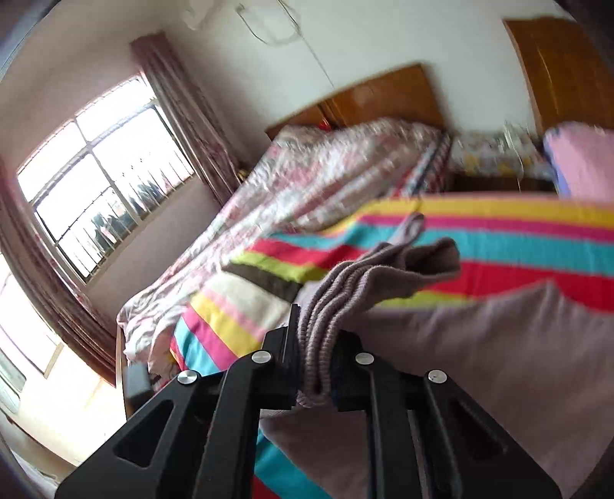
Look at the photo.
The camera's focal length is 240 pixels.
Query: Q: distance between pixel (306, 62) and pixel (126, 189), in metres? Leave out the unit.
Result: 1.90
Query: Quick one: depth of pixel (197, 231), in metres? Leave out the unit.
Result: 2.07
Query: Checking: how far is pixel (306, 62) from my camera right now, in metres? Leave out the unit.
Result: 1.29
Query: How far into the scene is pixel (126, 189), counting from the camera, in metres? Leave out the unit.
Result: 1.68
Query: How far is pixel (368, 367) from pixel (247, 124), in metres? Leave out the unit.
Result: 2.49
Query: Pixel (476, 330) closer than pixel (368, 367)?
Result: no
Query: Does pixel (247, 124) appear closer to the camera than pixel (482, 247) in this picture?
Result: no
Query: Estimate, in the real 3D scene, the distance from pixel (476, 330) to pixel (482, 247). In metres, please. Leave out the unit.
Result: 0.15
